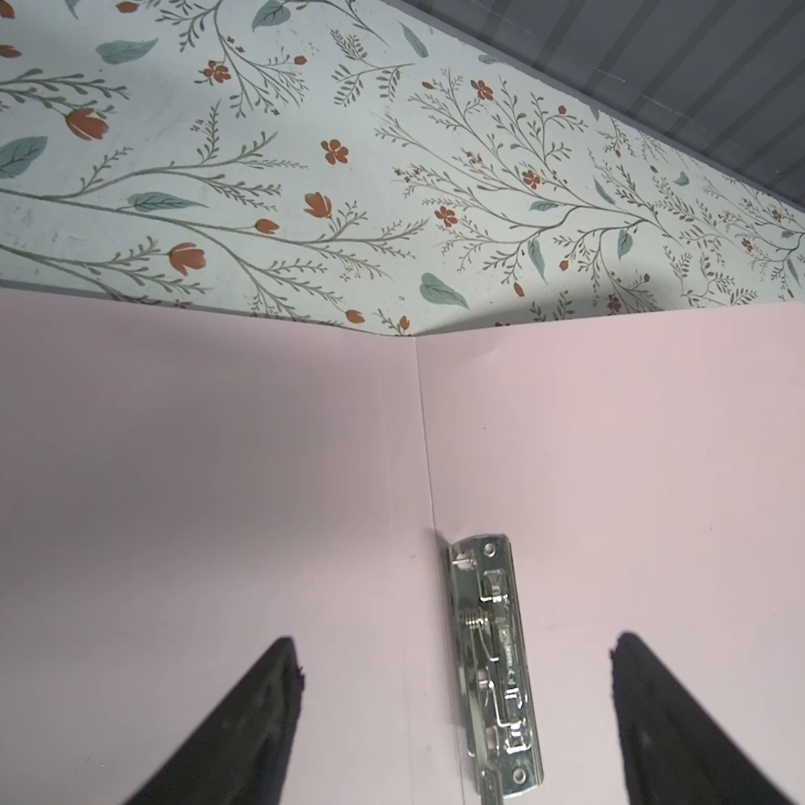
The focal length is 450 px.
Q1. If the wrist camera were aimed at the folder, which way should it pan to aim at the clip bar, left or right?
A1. right

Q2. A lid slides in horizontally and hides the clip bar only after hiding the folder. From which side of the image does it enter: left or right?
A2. left

